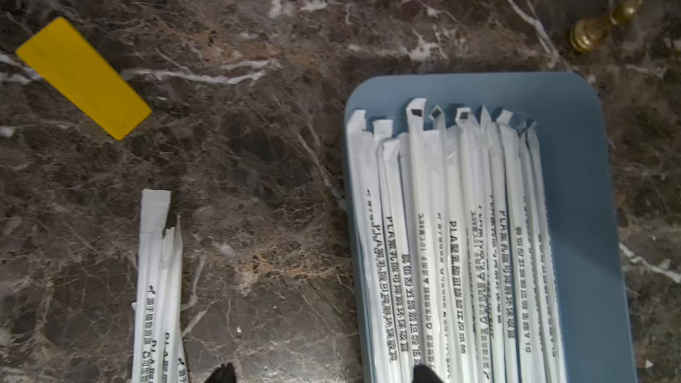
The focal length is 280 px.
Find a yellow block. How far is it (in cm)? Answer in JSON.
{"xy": [56, 53], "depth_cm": 14.7}
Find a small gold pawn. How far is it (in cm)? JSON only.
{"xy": [589, 32], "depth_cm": 23.1}
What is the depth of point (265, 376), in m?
0.19
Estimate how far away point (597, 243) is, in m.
0.20
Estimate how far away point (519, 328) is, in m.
0.21
